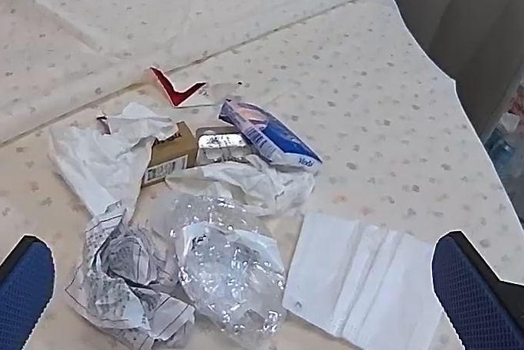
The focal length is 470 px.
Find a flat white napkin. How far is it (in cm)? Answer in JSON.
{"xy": [363, 294], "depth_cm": 26.1}
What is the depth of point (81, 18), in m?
0.532
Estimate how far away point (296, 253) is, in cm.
28.2
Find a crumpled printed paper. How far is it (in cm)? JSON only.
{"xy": [126, 282], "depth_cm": 22.4}
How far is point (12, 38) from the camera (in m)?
0.483
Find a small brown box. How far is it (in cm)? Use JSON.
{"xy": [168, 153], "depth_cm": 32.0}
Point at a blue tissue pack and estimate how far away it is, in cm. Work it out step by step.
Position in the image: (267, 137)
Edges: (226, 99), (306, 170)
Size in pixels = sqrt((306 - 226)**2 + (170 - 99)**2) = 107 px
Physical size ~ 8.0 cm
Distance = focal length * physical size / size in pixels = 470 * 8.0 / 107 = 35.1 cm
